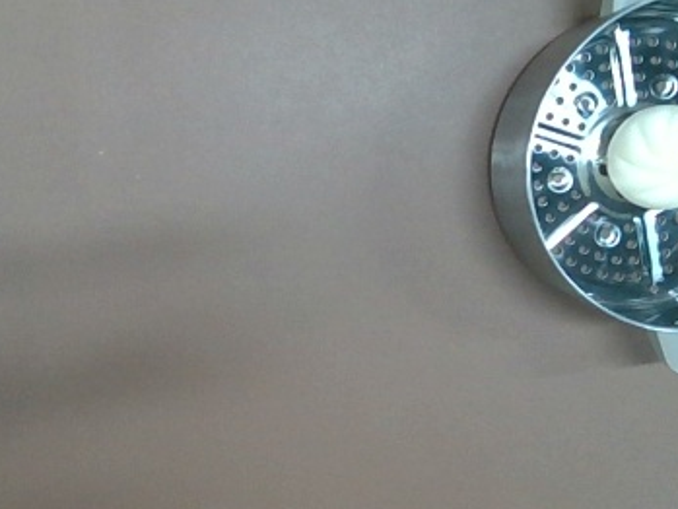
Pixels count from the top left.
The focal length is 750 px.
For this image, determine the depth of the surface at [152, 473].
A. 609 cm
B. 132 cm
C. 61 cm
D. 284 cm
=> C.
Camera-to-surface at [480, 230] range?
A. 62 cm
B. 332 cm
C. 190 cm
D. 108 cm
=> A.
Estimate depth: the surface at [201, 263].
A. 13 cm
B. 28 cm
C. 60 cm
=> C.
